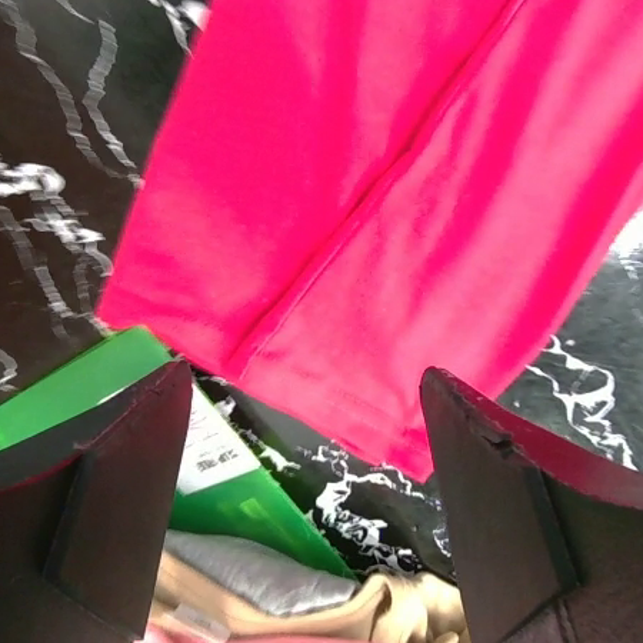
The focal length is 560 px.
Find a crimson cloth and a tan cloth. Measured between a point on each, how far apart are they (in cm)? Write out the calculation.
Crimson cloth: at (407, 150), depth ≈ 21.8 cm
Tan cloth: at (392, 610), depth ≈ 29.0 cm
Gap across the image ≈ 22.1 cm
Depth gap = 29.0 - 21.8 = 7.2 cm
Distance = sqrt(gap across the image^2 + depth gap^2) = sqrt(22.1^2 + 7.2^2) = 23.2 cm
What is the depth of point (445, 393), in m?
0.125
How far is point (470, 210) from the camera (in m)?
0.222
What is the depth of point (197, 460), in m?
0.285
